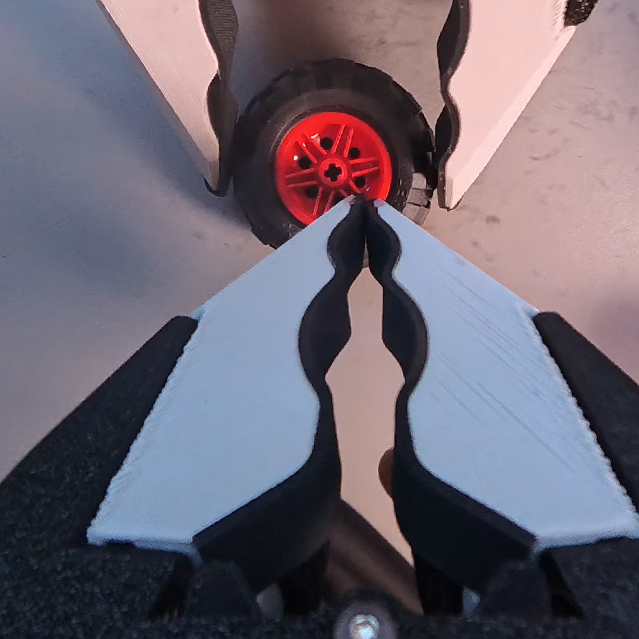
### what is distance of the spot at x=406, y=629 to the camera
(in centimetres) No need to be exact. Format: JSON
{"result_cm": 6}

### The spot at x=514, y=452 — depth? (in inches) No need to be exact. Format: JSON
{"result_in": 3}

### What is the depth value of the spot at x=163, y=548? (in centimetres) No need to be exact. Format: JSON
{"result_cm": 7}

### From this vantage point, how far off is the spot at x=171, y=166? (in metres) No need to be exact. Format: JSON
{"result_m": 0.17}

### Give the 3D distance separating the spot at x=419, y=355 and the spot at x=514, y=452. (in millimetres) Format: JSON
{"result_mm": 25}

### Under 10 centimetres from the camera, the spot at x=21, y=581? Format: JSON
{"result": true}

